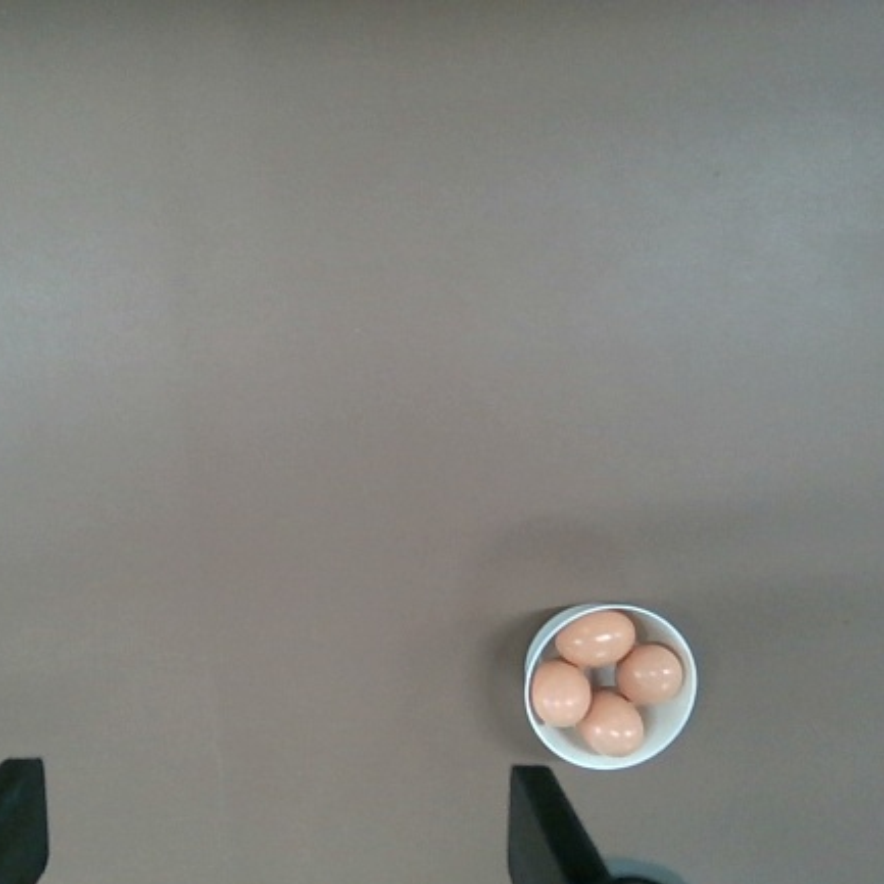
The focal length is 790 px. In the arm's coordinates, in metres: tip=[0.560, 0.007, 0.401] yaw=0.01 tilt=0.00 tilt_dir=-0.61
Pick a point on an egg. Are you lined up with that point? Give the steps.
Egg: pixel (560, 684)
Going straight down, the gripper lands at: (313, 511)
Error right in the image ≈ 0.165 m
Error up in the image ≈ -0.116 m
Image right, in the arm's axes = (cos(yaw), sin(yaw)) = (cos(0.01), sin(0.01)) = (1.000, 0.010)
Image up, in the arm's axes = (-sin(yaw), cos(yaw)) = (-0.010, 1.000)
Move = error right × image right + error up × image up = 0.165 × (1.000, 0.010) + (-0.116) × (-0.010, 1.000) = (0.166, -0.114) m
Target = tip + move = (0.560, 0.007) + (0.166, -0.114) = (0.726, -0.107) m
Length of the move = √(0.166² + (-0.114)²) = 0.201 m
Lined up (within 0.02 m)? 0.201 ≥ 0.02, so no
